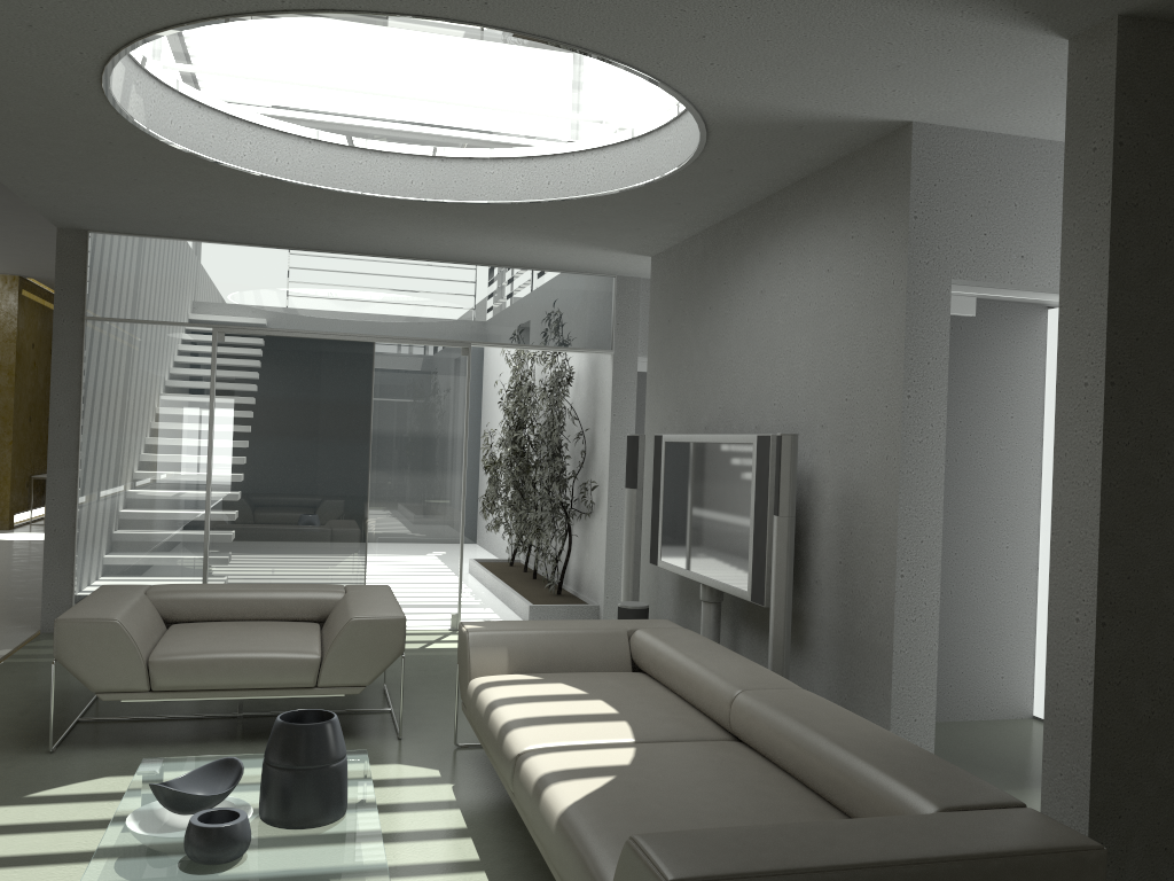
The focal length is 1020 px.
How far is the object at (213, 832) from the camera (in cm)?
283.9
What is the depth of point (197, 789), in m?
3.12
